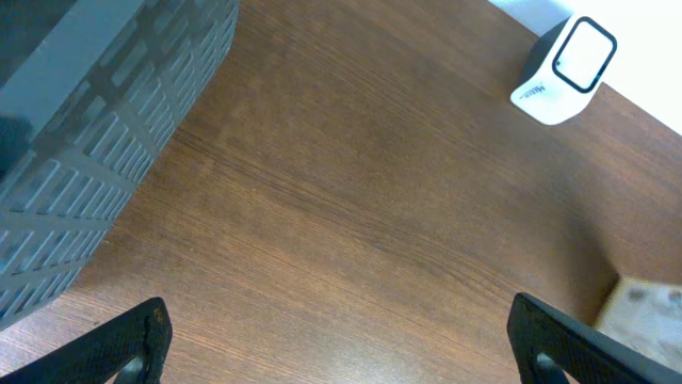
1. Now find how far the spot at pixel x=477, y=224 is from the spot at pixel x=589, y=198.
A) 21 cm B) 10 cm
A
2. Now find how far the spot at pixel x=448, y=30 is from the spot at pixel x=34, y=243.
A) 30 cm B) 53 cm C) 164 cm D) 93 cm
B
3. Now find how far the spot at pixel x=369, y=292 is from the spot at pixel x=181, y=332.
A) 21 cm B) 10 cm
A
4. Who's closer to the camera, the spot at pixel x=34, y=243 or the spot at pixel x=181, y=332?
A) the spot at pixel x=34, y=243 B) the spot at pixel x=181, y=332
A
